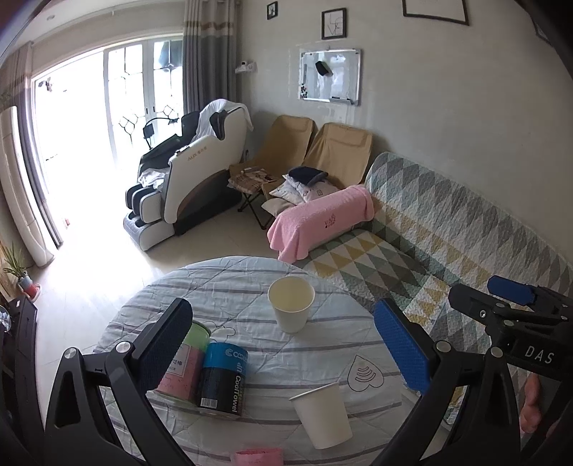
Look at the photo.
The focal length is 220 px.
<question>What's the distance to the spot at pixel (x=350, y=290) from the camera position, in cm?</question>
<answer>88.0 centimeters</answer>
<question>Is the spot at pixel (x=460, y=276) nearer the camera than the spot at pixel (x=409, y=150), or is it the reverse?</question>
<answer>the spot at pixel (x=460, y=276)</answer>
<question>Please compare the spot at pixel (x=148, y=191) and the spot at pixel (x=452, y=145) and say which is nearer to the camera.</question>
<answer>the spot at pixel (x=452, y=145)</answer>
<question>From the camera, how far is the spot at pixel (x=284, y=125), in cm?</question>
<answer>186.9 centimeters</answer>
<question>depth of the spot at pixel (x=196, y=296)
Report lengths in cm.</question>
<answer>42.5 centimeters</answer>
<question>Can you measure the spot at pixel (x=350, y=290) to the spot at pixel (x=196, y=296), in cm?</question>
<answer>66.1 centimeters</answer>
